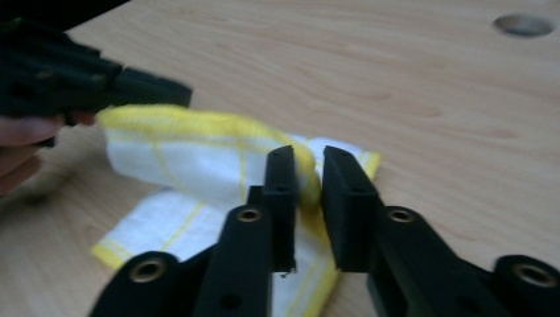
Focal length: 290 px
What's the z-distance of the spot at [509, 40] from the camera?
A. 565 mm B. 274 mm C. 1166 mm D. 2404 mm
B
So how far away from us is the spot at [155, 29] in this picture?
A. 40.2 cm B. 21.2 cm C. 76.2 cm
A
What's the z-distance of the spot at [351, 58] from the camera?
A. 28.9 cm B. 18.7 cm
A
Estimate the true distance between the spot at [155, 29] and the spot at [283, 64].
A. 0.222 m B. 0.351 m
A
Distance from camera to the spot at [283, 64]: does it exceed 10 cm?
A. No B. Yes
B
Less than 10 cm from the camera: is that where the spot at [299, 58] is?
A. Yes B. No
B
